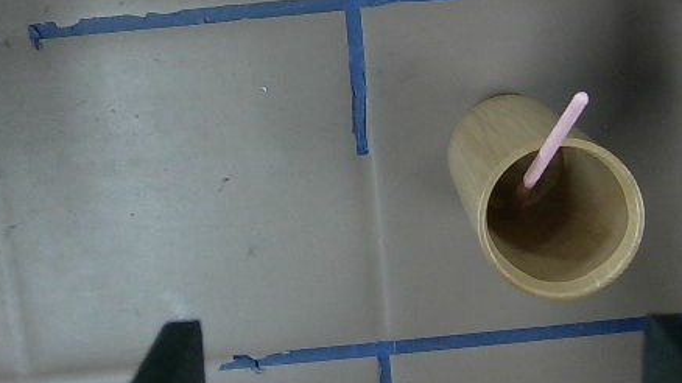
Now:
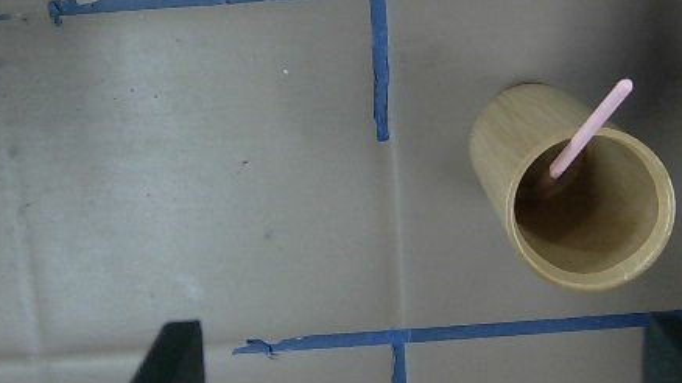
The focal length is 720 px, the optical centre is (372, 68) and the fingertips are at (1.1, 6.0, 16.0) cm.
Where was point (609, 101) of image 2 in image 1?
[569, 113]
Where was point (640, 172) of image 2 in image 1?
[610, 180]
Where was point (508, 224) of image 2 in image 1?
[481, 236]
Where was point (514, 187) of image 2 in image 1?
[485, 198]
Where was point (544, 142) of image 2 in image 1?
[513, 153]
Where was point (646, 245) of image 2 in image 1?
[618, 252]
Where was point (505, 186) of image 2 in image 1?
[477, 197]
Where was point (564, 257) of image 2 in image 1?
[539, 266]
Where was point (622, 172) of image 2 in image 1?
[593, 180]
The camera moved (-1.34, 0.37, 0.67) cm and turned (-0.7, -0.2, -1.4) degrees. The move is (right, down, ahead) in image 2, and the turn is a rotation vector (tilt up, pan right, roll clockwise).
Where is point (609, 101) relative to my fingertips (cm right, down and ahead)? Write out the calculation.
In image 1: (569, 113)
Lens distortion: small
With the camera's turn undone = (569, 113) rotated by (0.7, 0.2, 1.4) degrees = (571, 109)
Parallax in x = 571 − 609 = -38 px
Pixels from centre = 571 − 372 = 199 px
Depth = (focal length × move right − pixels from centre × move ahead) ÷ parallax = (720 × (-1.34) − 199 × 0.67) ÷ (-38) = (-964.8 − 133.33) ÷ (-38) = -1098.13 ÷ (-38) = 28.9 cm
Right of the camera = (x − centre x) × depth ÷ focal length = (609 − 372) × 28.9 ÷ 720 = 9.5 cm
Down from the camera = (y − centre y) × depth ÷ focal length = (101 − 68) × 28.9 ÷ 720 = 1.3 cm
Offset = (right, down, depth) − fingertips = (9.5, 1.3, 28.9) − (1.1, 6.0, 16.0) = (8.4, -4.7, 12.9) cm
Would the fingertips close on that exact spot? no
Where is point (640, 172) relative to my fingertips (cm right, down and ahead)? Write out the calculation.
In image 1: (610, 180)
Lens distortion: small
With the camera's turn undone = (610, 180) rotated by (0.7, 0.2, 1.4) degrees = (610, 177)
Parallax in x = 610 − 640 = -30 px
Pixels from centre = 610 − 372 = 238 px
Depth = (focal length × move right − pixels from centre × move ahead) ÷ parallax = (720 × (-1.34) − 238 × 0.67) ÷ (-30) = (-964.8 − 159.46) ÷ (-30) = -1124.26 ÷ (-30) = 37.5 cm
Right of the camera = (x − centre x) × depth ÷ focal length = (640 − 372) × 37.5 ÷ 720 = 14.0 cm
Down from the camera = (y − centre y) × depth ÷ focal length = (172 − 68) × 37.5 ÷ 720 = 5.4 cm
Offset = (right, down, depth) − fingertips = (14.0, 5.4, 37.5) − (1.1, 6.0, 16.0) = (12.9, -0.6, 21.5) cm
Would the fingertips close on that exact spot? no
